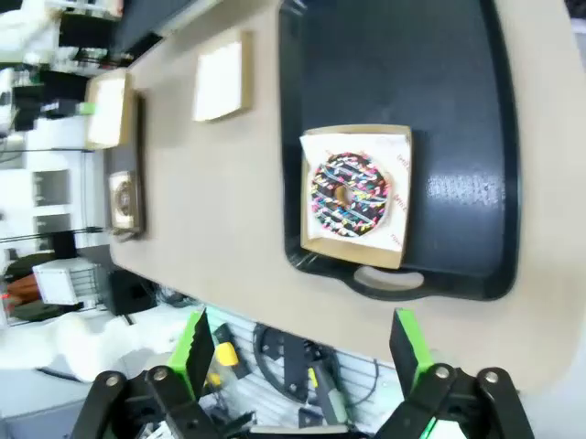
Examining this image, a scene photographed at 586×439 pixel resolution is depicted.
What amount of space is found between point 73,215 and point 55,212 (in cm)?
26.2

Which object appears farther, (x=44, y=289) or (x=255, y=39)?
(x=44, y=289)

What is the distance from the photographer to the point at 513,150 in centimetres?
25.6

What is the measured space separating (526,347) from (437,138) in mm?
244

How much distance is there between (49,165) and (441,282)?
4424 mm

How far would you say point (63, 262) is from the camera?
1.739 meters

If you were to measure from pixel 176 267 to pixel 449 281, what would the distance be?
57.2cm

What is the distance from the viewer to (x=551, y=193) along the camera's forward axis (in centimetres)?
25.0

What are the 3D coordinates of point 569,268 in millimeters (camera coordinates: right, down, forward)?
(269, 40, 242)

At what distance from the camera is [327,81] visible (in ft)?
1.296

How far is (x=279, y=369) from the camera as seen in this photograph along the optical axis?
2.368 feet

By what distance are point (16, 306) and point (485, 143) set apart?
415.5 cm

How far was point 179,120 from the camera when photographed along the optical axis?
0.640m

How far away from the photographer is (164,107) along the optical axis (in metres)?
0.677

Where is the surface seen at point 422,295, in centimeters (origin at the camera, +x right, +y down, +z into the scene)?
(13.2, 7.1, 32.1)

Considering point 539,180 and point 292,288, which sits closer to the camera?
point 539,180

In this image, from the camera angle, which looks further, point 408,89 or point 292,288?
point 292,288

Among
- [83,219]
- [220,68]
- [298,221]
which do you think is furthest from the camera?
[83,219]

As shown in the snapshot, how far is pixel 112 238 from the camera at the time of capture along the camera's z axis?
3.207ft

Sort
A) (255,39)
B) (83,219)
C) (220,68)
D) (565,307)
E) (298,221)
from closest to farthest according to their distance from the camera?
(565,307)
(298,221)
(255,39)
(220,68)
(83,219)

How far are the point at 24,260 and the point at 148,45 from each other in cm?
265.7

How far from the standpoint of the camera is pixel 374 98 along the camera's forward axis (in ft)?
1.171

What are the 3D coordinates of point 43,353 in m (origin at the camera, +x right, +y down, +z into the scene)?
(-0.629, 0.317, 0.620)
